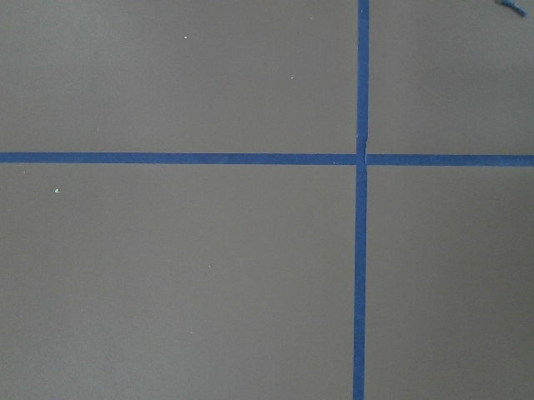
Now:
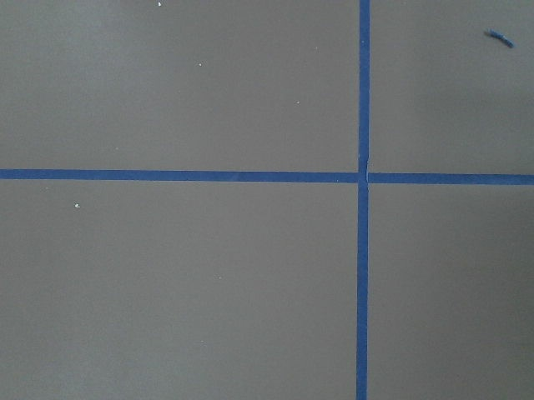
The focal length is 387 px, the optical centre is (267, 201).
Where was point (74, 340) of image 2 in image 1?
[58, 332]
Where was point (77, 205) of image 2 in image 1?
[56, 190]
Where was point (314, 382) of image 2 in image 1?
[309, 375]
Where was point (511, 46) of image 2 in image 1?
[524, 15]
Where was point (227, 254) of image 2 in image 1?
[217, 242]
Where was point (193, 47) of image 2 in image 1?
[178, 17]
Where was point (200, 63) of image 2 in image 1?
[186, 36]
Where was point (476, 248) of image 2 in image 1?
[481, 234]
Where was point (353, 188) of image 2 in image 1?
[351, 171]
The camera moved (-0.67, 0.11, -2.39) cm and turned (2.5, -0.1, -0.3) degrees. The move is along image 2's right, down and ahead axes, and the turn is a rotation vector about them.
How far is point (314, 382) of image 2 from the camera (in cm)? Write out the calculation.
In image 1: (309, 375)
Lens distortion: small
Corrected for the turn = (309, 375) rotated by (-2.5, 0.1, 0.3) degrees = (310, 396)
Disparity in y = 396 - 382 = 14 px
Pixels from centre = 396 - 201 = 195 px
Depth = (focal length * move down - pixels from centre * move ahead) / disparity = (387 * 0.11 - 195 * (-2.39)) / 14 = (42.57 - (-466.05)) / 14 = 508.62 / 14 = 36.3 cm
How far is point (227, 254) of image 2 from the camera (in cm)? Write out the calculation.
In image 1: (217, 242)
Lens distortion: small
Corrected for the turn = (217, 242) rotated by (-2.5, 0.1, 0.3) degrees = (217, 259)
Disparity in x = 217 - 227 = -10 px
Pixels from centre = 217 - 267 = -50 px
Depth = (focal length * move right - pixels from centre * move ahead) / disparity = (387 * (-0.67) - (-50) * (-2.39)) / (-10) = (-259.29 - 119.5) / (-10) = -378.79 / (-10) = 37.9 cm
